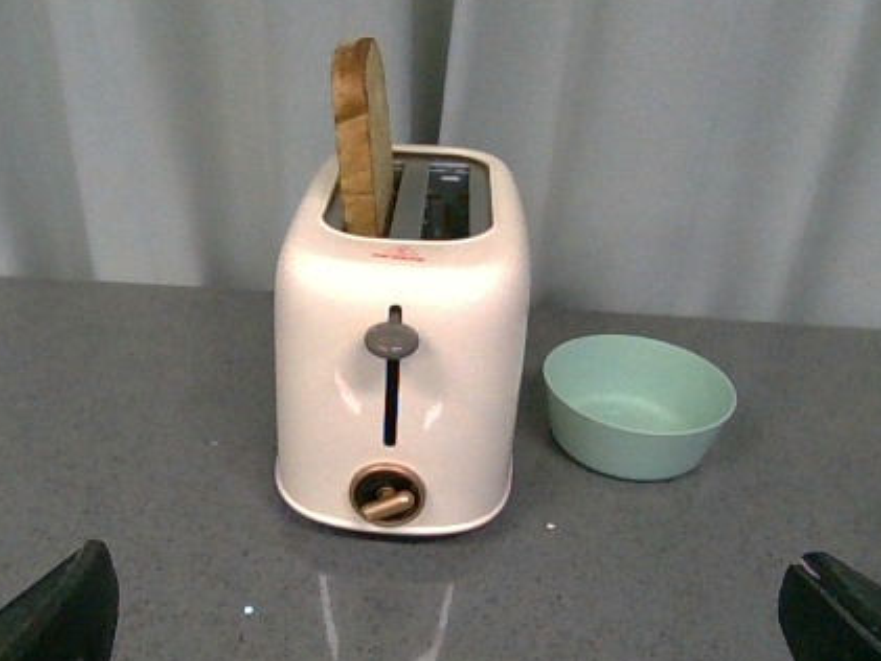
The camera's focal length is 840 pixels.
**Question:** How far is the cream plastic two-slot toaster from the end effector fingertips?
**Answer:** 0.272m

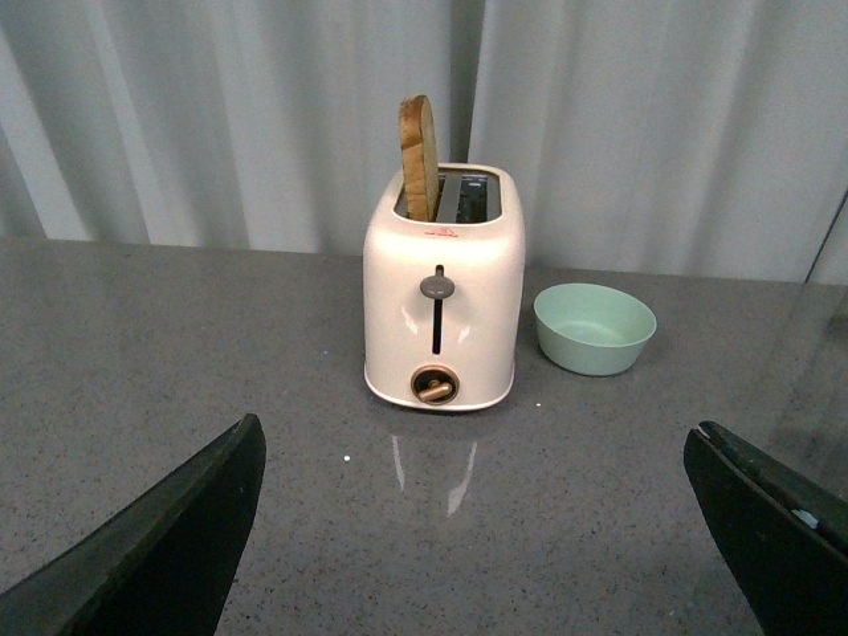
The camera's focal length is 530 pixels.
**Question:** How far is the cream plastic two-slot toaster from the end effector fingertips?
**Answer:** 0.272m

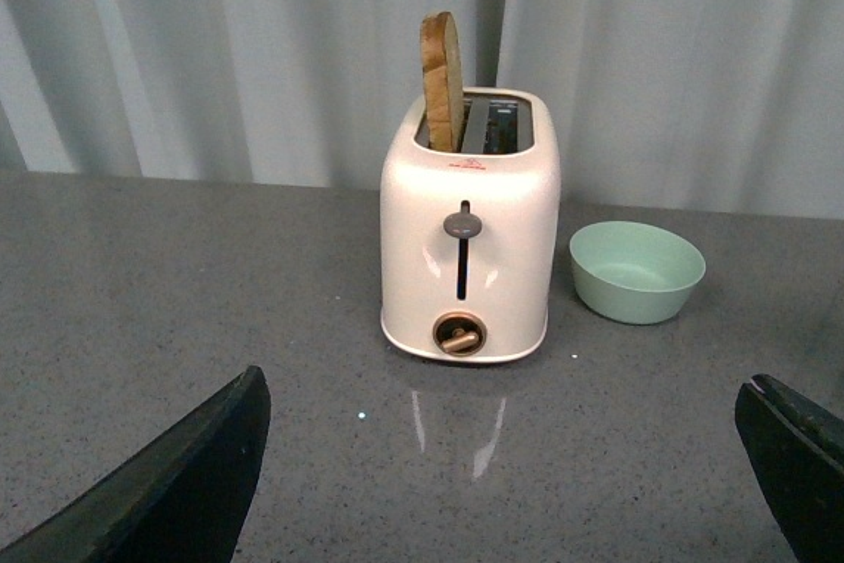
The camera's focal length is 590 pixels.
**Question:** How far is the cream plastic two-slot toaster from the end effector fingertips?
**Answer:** 0.273m

